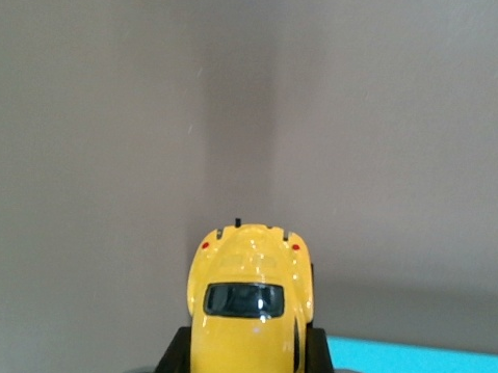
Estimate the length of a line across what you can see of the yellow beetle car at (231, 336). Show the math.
True span ≈ 3.8 cm
Opposite edges: (191, 336), (305, 336)
Apparent span = 305 - 191 = 114 px
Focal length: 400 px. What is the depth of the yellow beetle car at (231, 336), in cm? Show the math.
Depth = focal length * true span / apparent span = 400 * 3.8 / 114 = 13.3 cm
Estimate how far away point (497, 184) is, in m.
0.283
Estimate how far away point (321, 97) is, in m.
0.287
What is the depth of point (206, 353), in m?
0.128
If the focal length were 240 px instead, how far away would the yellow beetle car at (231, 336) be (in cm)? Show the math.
Depth = focal length * true span / apparent span = 240 * 3.8 / 114 = 8.0 cm
